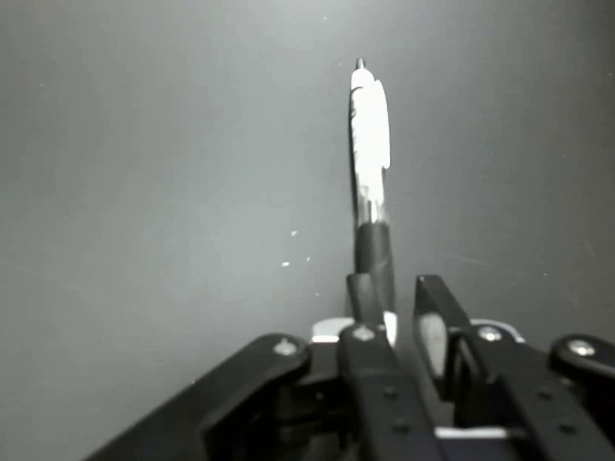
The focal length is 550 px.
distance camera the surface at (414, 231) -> Roughly 8.3 in
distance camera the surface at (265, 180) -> Roughly 8.4 in
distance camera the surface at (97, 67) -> Roughly 9.0 in
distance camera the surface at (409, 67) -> Roughly 9.8 in
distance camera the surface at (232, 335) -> Roughly 7.3 in
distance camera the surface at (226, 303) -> Roughly 7.5 in
